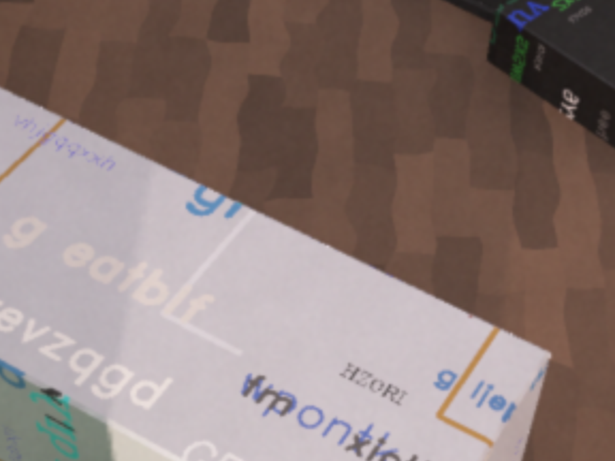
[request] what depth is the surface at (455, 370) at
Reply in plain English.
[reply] About 10.2 in.
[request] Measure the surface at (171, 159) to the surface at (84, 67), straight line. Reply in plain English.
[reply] Somewhere around 2.5 in.
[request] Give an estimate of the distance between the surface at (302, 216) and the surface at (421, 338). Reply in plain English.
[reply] Looks like 10.1 in.
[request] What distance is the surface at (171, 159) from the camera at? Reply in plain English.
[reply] Close to 21.1 in.
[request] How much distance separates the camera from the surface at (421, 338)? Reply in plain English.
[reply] I'd say 10.4 in.
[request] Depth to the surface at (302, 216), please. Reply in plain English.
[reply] Close to 20.4 in.
